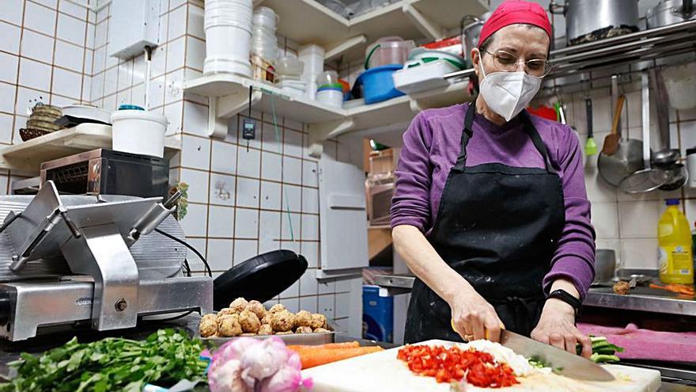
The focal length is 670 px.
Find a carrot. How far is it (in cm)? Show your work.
Pixel: (331, 355)
Edge pixels: (300, 359), (383, 348)
Size in pixels = √((383 - 300)² + (359 - 348)²) = 84 px
True size ≈ 16.5 cm
Depth = focal length · true size / size in pixels = 670 · 16.5 / 84 = 131.6 cm
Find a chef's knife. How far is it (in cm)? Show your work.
Pixel: (555, 358)
Edge pixels: (501, 336), (612, 380)
Size in pixels = √((612 - 501)² + (380 - 336)²) = 119 px
True size ≈ 22.5 cm
Depth = focal length · true size / size in pixels = 670 · 22.5 / 119 = 126.7 cm
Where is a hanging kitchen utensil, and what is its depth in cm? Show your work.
Pixel: (665, 150)
Edge pixels: (652, 68), (675, 188)
Size in pixels = √((675 - 652)² + (188 - 68)²) = 122 px
True size ≈ 45.6 cm
Depth = focal length · true size / size in pixels = 670 · 45.6 / 122 = 250.4 cm
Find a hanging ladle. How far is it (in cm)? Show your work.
Pixel: (650, 172)
Edge pixels: (644, 192), (647, 72)
Size in pixels = √((647 - 644)² + (192 - 72)²) = 120 px
True size ≈ 45.4 cm
Depth = focal length · true size / size in pixels = 670 · 45.4 / 120 = 253.5 cm
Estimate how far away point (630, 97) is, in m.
2.695
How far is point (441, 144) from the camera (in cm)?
182.1
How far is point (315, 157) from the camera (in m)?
3.379
